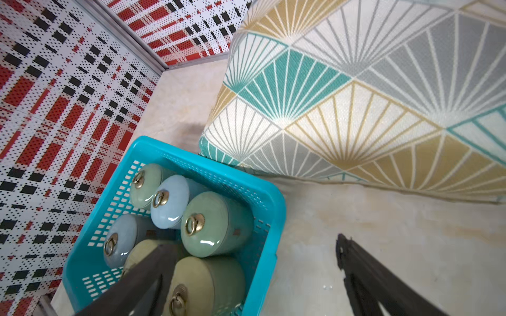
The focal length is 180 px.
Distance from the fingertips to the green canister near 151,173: 0.297 m.
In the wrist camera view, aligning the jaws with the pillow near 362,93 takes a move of 0.093 m right and 0.064 m up.
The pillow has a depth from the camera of 0.154 m.
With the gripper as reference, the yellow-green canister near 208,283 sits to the left.
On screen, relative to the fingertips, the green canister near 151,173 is higher.
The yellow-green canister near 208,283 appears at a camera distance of 0.206 m.
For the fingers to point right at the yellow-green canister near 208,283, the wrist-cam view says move down.
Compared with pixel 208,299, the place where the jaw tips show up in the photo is higher.
